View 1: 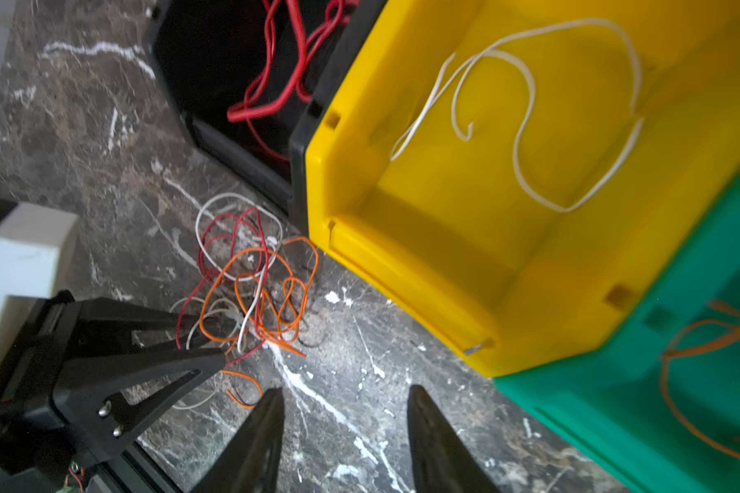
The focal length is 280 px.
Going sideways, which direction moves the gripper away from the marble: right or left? right
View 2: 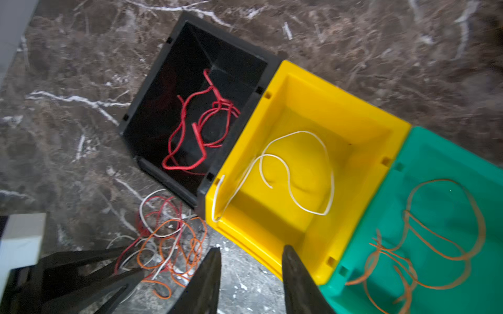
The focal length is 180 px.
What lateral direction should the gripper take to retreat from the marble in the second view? left
